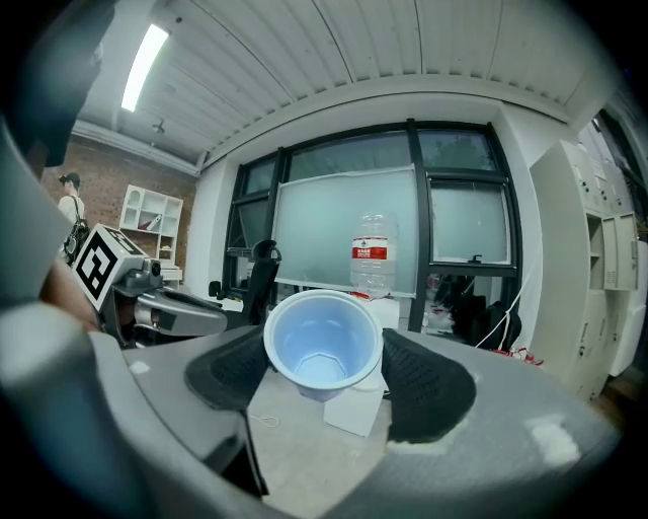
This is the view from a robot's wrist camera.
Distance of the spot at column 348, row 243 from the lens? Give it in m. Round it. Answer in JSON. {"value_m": 1.5}
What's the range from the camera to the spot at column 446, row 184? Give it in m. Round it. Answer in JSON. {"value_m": 1.1}
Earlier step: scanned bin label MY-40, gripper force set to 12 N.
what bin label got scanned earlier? MY-40
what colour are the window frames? The window frames are black.
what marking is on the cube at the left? It has a black and white square fiducial-style pattern on its face.
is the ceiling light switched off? No, it's lit.
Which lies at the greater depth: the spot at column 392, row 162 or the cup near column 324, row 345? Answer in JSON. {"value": "spot at column 392, row 162"}
